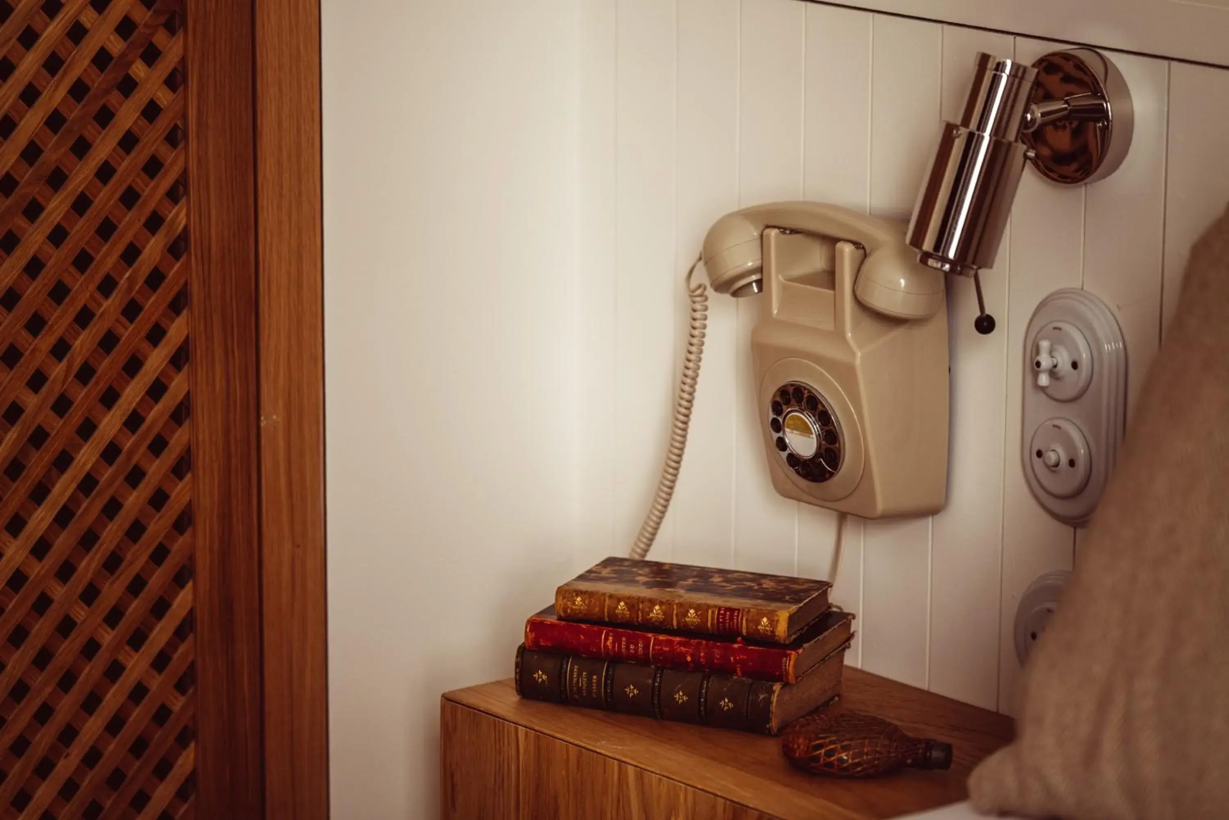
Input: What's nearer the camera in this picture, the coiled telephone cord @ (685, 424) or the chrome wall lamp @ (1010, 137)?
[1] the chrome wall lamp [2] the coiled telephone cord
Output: 1
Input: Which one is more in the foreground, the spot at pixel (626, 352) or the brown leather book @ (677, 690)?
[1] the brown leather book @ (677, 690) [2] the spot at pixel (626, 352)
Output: 1
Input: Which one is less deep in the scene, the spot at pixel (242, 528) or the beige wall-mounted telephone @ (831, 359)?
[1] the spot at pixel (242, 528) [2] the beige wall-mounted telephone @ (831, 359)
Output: 2
